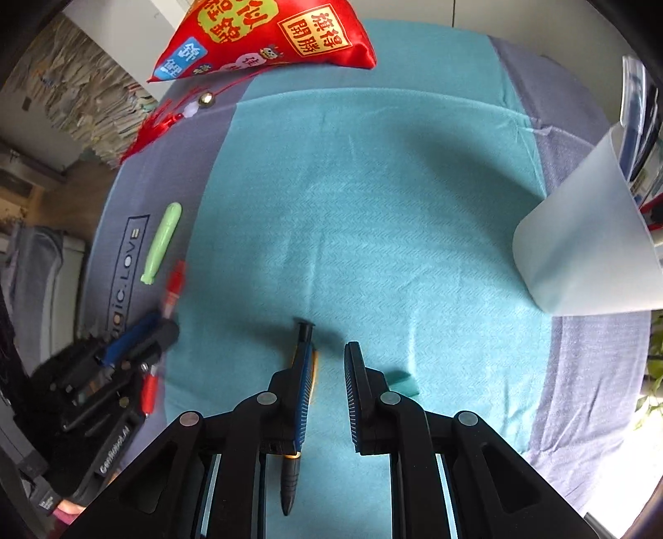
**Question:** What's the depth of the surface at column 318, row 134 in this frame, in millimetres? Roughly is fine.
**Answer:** 160 mm.

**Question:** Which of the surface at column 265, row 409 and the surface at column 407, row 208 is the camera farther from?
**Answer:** The surface at column 407, row 208.

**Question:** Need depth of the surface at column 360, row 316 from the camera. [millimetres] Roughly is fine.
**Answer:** 136 mm.

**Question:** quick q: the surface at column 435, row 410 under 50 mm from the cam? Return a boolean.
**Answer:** False

